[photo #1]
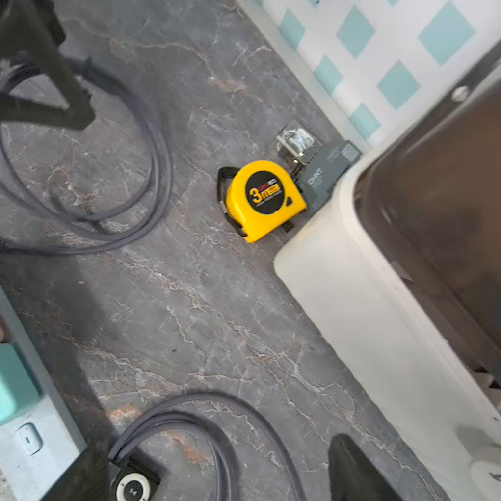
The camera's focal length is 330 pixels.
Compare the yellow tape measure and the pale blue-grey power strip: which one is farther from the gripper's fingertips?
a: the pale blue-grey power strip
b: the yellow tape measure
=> b
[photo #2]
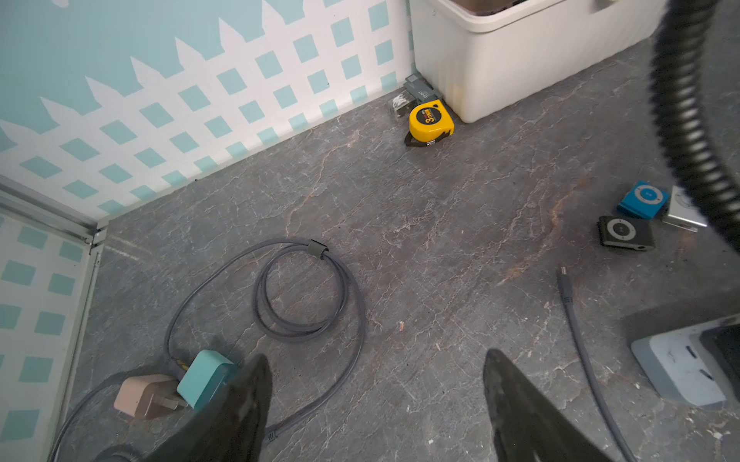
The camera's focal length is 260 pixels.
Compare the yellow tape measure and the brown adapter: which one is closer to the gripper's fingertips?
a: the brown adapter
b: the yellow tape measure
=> a
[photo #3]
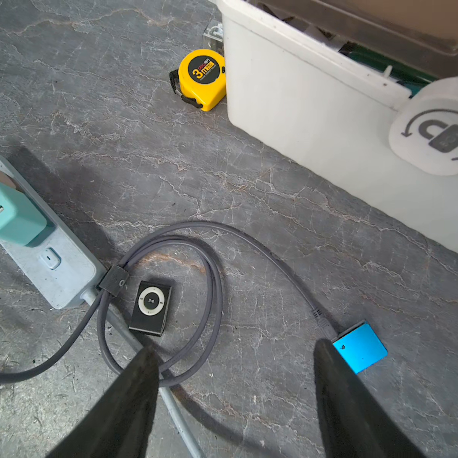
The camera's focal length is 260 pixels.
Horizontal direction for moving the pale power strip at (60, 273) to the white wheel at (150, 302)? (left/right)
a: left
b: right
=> b
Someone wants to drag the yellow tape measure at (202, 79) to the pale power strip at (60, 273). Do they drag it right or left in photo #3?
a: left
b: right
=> a
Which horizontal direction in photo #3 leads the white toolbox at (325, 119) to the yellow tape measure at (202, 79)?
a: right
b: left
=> b
